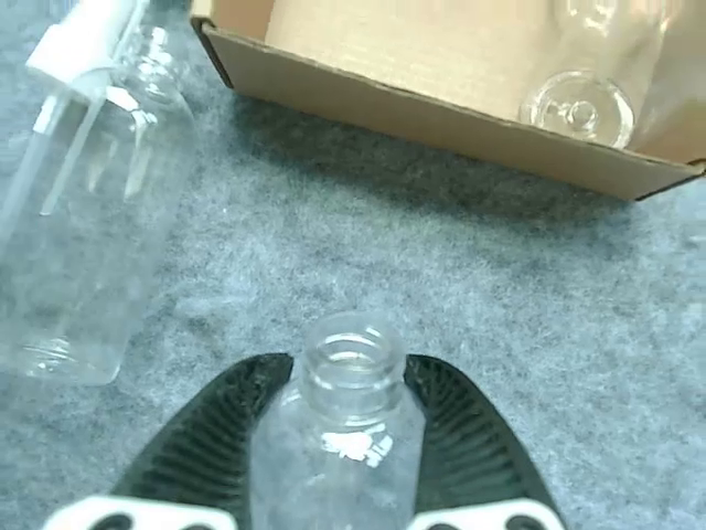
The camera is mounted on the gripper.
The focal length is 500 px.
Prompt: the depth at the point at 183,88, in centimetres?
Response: 18.0 cm

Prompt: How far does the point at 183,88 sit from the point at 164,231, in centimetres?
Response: 5.2 cm

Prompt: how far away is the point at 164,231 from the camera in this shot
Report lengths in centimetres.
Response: 17.3 cm

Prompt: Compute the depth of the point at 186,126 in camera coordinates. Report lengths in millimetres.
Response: 178 mm

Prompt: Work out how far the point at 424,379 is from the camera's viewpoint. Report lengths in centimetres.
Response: 11.7 cm

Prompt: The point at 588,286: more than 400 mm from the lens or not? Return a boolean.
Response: false

